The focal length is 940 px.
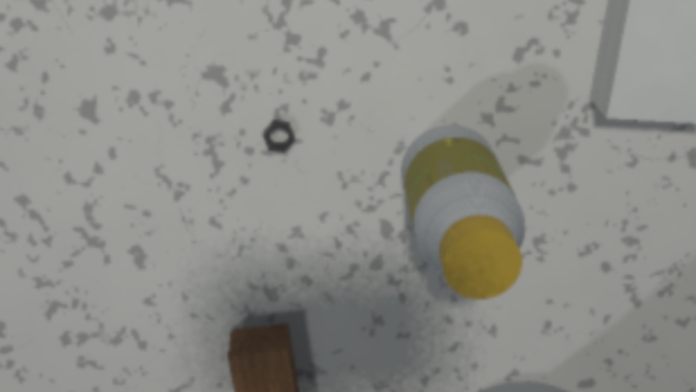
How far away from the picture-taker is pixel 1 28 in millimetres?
401

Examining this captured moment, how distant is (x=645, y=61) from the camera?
39.3 centimetres

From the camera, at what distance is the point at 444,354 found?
0.483 m

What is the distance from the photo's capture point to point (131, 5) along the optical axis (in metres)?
0.400

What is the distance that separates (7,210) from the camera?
1.437ft

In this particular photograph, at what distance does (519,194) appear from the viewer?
0.446m

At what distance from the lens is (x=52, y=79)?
41.2 centimetres

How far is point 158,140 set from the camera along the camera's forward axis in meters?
0.427
